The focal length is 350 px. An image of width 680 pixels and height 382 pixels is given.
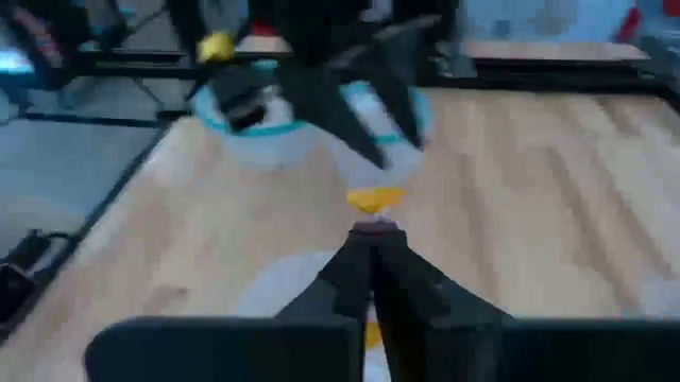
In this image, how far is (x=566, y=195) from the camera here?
34.4 cm

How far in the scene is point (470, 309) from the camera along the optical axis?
61mm

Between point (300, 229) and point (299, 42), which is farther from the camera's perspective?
point (300, 229)

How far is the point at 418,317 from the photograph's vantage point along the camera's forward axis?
62 millimetres

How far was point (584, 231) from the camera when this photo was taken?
1.020ft

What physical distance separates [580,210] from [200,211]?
380 mm

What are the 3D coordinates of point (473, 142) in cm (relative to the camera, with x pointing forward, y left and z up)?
(41.4, -15.8, 6.0)

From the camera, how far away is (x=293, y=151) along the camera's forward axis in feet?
1.372

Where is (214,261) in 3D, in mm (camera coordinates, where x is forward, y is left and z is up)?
(320, 118, -64)

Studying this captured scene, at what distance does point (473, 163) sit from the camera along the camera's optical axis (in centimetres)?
38.7

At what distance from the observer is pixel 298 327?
36 mm

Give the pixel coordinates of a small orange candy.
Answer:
(371,198)

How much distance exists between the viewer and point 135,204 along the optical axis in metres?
0.378

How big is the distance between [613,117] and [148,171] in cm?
58.7

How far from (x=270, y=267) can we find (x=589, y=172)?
34.4cm

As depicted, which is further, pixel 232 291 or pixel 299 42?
pixel 232 291

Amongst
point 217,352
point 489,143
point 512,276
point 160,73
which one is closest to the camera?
point 217,352

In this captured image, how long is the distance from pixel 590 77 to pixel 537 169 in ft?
0.813
